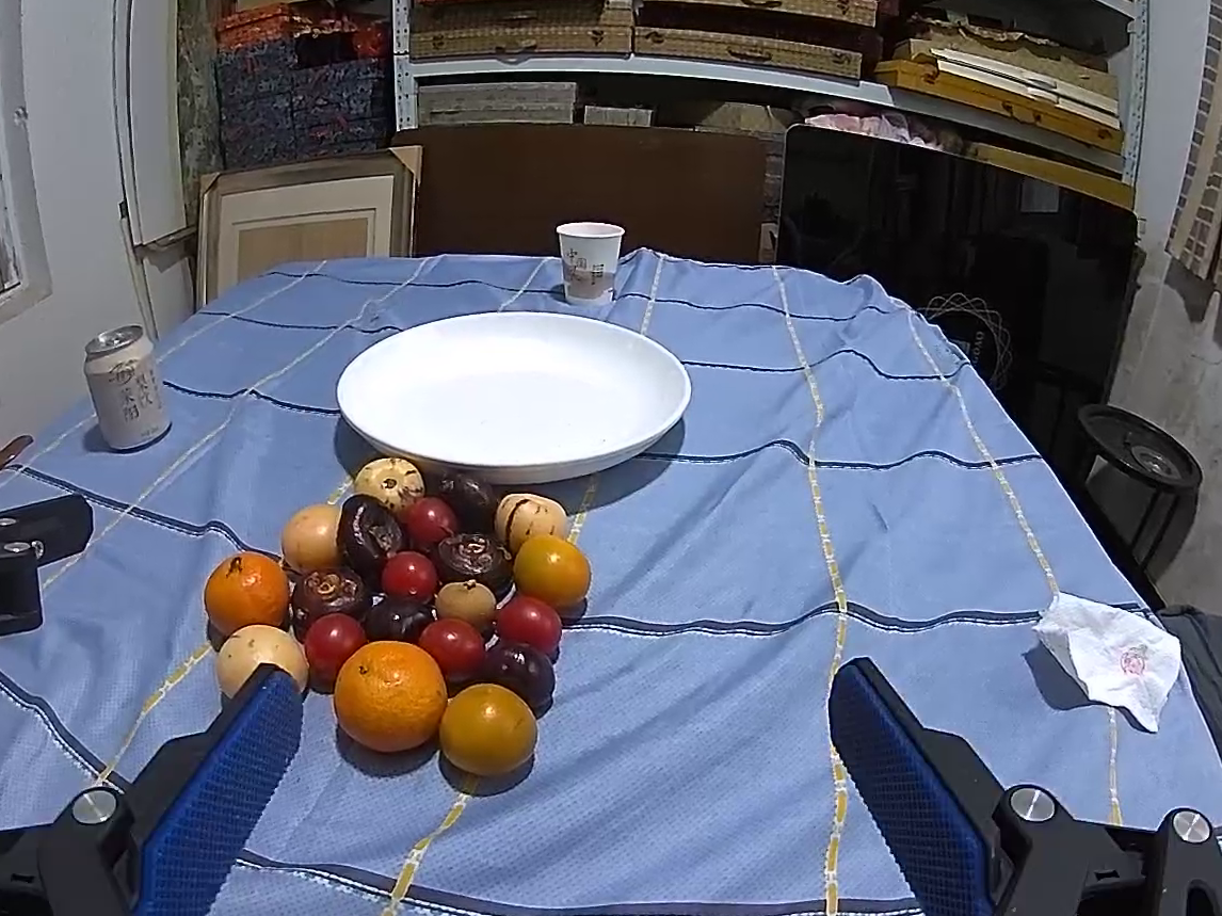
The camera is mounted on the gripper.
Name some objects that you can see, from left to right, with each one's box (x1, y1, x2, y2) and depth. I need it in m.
- white beverage can: [84, 324, 172, 450]; 0.420 m
- beige round fruit: [215, 625, 309, 697]; 0.257 m
- beige round fruit: [282, 503, 340, 573]; 0.334 m
- brown shiitake mushroom: [292, 568, 371, 633]; 0.305 m
- red cherry tomato: [304, 614, 366, 685]; 0.274 m
- white plate: [337, 311, 690, 484]; 0.503 m
- brown shiitake mushroom: [337, 494, 405, 589]; 0.330 m
- beige round fruit: [354, 456, 425, 515]; 0.368 m
- red cherry tomato: [381, 551, 439, 601]; 0.315 m
- red cherry tomato: [402, 496, 460, 551]; 0.353 m
- red cherry tomato: [417, 618, 485, 680]; 0.277 m
- brown shiitake mushroom: [434, 533, 512, 598]; 0.329 m
- beige round fruit: [435, 581, 498, 633]; 0.302 m
- beige round fruit: [438, 684, 537, 777]; 0.234 m
- red cherry tomato: [495, 594, 562, 657]; 0.291 m
- beige round fruit: [495, 494, 569, 555]; 0.339 m
- yellow-orange tomato: [513, 536, 591, 610]; 0.311 m
- white paper cup: [557, 222, 625, 304]; 0.666 m

